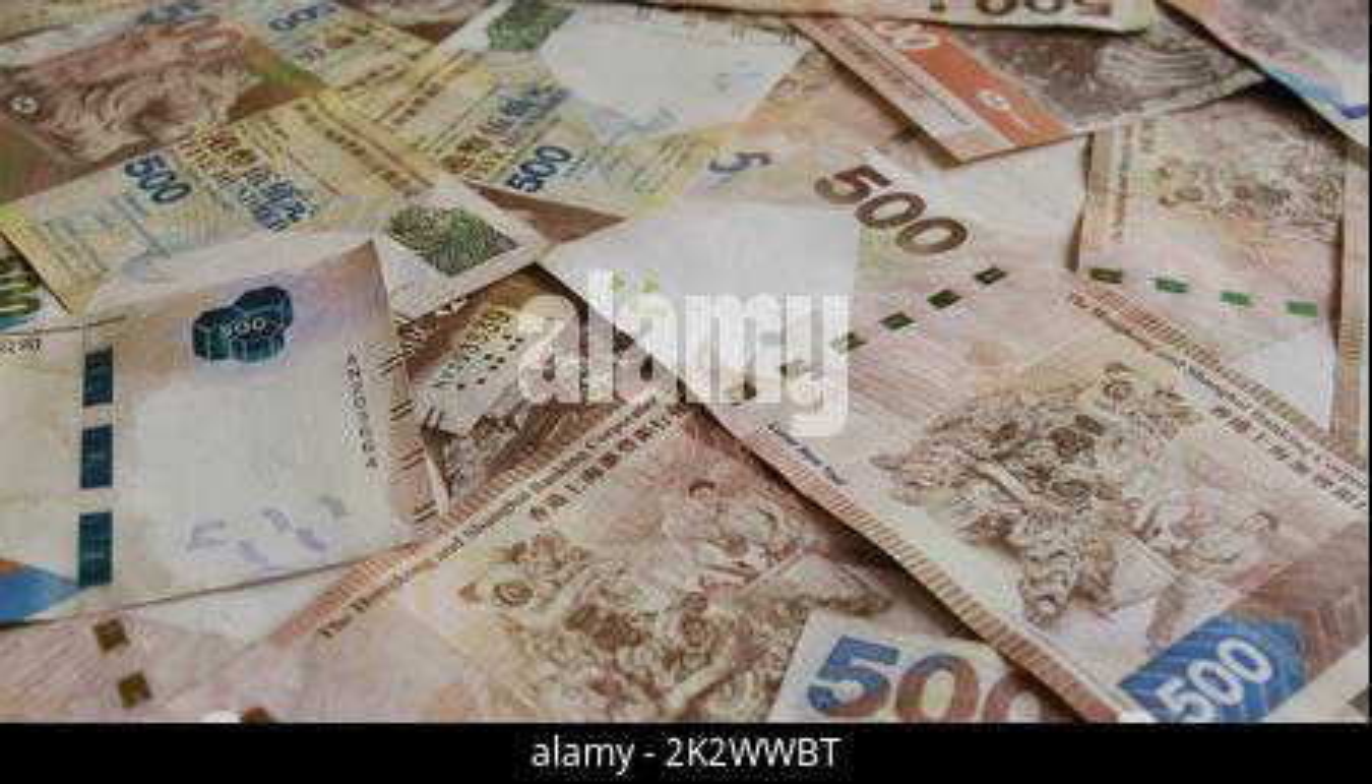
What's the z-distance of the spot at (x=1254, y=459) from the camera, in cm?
30.9 centimeters
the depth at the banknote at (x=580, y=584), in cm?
29.5 centimeters
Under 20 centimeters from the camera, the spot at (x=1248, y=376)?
no
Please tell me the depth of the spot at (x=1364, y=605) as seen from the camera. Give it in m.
0.290 meters
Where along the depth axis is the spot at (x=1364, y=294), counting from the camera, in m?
0.339 meters
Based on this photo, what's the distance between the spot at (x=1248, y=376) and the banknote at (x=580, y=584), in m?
0.105 meters
